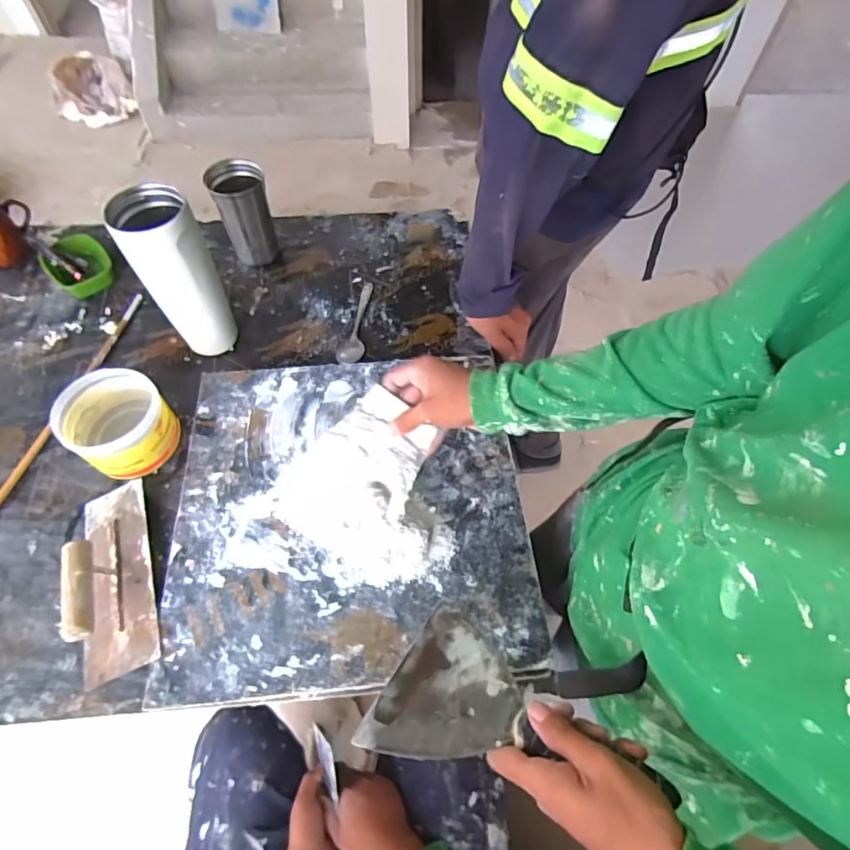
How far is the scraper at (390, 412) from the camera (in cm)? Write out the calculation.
Edges: (365, 394), (437, 446)
True size ≈ 9.3 cm
Size in pixels = √((437 − 365)² + (446 − 394)²) = 89 px
Focal length ≈ 500 px
Depth = focal length × true size ÷ size in pixels = 500 × 9.3 ÷ 89 = 52.2 cm
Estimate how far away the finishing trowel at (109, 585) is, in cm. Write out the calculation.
Edges: (96, 498), (116, 679)
True size ≈ 19.8 cm
Size in pixels = √((116 − 96)² + (679 − 498)²) = 182 px
Depth = focal length × true size ÷ size in pixels = 500 × 19.8 ÷ 182 = 54.4 cm
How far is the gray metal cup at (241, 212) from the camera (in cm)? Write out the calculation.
Edges: (223, 159), (272, 264)
True size ≈ 18.4 cm
Size in pixels = √((272 − 223)² + (264 − 159)²) = 116 px
Depth = focal length × true size ÷ size in pixels = 500 × 18.4 ÷ 116 = 79.3 cm
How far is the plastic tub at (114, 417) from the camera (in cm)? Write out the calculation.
Edges: (48, 423), (180, 423)
True size ≈ 16.5 cm
Size in pixels = 180 − 48 = 132 px
Depth = focal length × true size ÷ size in pixels = 500 × 16.5 ÷ 132 = 62.5 cm
